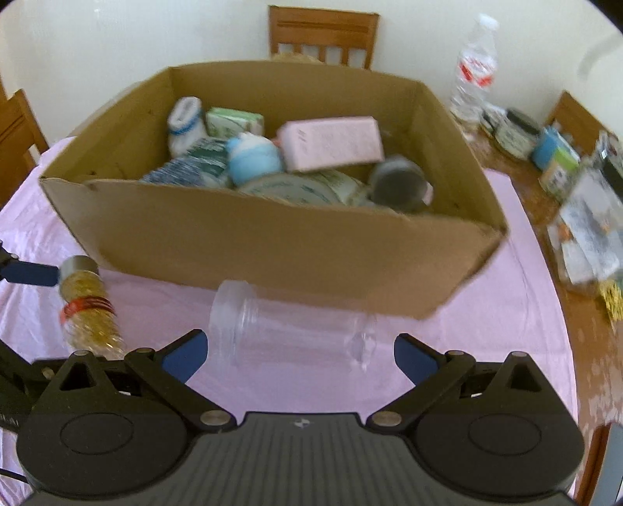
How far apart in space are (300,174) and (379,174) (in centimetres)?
6.6

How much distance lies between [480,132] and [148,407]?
22.89 inches

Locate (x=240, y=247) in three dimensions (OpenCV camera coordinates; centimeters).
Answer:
(-3.2, -1.0, 14.8)

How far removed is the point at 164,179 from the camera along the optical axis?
16.7 centimetres

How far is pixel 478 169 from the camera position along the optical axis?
5.66 inches

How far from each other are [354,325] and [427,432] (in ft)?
0.485

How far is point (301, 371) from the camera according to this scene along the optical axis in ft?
0.577

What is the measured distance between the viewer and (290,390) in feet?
0.553

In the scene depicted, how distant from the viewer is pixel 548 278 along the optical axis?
0.746 feet

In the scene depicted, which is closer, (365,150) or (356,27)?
(365,150)

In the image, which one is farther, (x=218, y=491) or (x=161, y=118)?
(x=161, y=118)

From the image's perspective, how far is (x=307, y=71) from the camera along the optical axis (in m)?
0.245

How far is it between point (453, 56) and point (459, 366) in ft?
3.923

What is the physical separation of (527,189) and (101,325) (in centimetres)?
51.7

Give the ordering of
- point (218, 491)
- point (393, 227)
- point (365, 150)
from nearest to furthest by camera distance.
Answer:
point (218, 491), point (393, 227), point (365, 150)

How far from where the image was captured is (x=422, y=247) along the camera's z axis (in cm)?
13.0

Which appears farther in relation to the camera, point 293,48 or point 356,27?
point 293,48

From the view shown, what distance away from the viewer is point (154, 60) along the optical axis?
85.7 centimetres

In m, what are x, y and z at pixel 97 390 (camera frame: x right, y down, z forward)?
(-0.052, 0.032, 0.056)

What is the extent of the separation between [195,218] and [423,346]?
117 millimetres

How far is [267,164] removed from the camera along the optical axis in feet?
0.702

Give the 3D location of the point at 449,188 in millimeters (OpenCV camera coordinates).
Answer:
(108, -57, 186)

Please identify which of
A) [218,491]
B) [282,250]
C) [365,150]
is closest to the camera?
[218,491]
